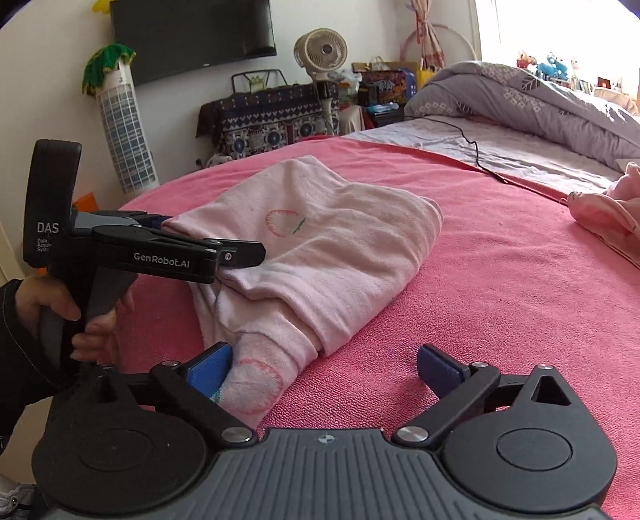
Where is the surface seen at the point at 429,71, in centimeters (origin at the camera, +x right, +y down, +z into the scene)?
(79.4, -158.9, 184.9)

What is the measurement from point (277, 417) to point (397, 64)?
8.448 feet

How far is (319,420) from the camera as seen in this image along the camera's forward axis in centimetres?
13.3

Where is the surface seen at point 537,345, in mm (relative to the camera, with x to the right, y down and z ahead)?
(135, 45, 155)

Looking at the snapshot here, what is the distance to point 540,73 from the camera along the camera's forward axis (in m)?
1.743

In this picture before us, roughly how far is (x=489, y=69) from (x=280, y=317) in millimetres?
1098

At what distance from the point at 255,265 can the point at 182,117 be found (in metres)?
1.513

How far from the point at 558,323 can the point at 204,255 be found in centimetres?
23.9

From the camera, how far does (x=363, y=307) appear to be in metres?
0.173

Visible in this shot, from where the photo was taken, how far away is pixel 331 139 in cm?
59.5

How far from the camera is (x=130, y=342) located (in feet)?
0.635

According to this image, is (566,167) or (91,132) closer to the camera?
(566,167)

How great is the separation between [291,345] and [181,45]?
159.9cm

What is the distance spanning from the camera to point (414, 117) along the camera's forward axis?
37.75 inches

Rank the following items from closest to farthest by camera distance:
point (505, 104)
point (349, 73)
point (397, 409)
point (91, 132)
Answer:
point (397, 409) < point (505, 104) < point (91, 132) < point (349, 73)

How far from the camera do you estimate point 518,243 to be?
0.836ft

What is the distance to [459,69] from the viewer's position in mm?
823

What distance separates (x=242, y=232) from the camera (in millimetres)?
234

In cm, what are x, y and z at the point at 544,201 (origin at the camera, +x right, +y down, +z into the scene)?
(30.6, -10.3, 33.2)

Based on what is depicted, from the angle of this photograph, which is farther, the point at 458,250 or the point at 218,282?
the point at 458,250

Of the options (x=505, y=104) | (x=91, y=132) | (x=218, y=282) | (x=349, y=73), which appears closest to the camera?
(x=218, y=282)

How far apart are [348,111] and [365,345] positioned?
1838mm

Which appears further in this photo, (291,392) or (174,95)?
(174,95)
